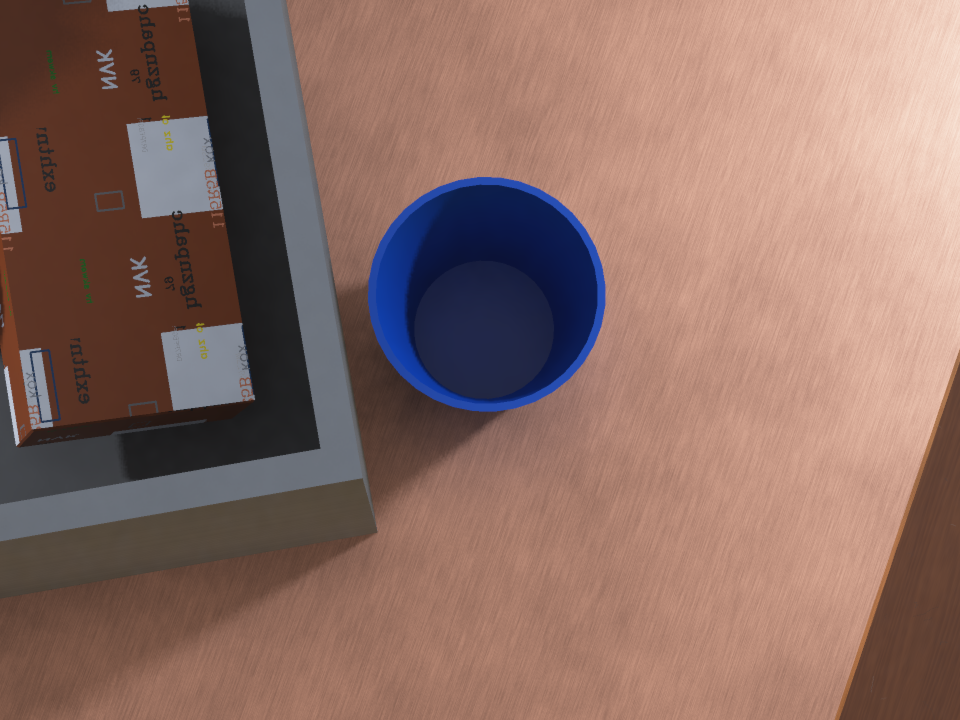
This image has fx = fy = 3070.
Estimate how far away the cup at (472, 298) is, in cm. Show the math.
True span ≈ 8.9 cm
Endpoints: (374, 331), (598, 257)
Span in pixels = √((598 - 374)² + (331 - 257)²) = 236 px
Distance = focal length × true span / span in pixels = 3070 × 8.9 / 236 = 115.8 cm
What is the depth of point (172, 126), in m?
1.219
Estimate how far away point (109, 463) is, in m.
1.244
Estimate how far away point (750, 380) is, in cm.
125.4
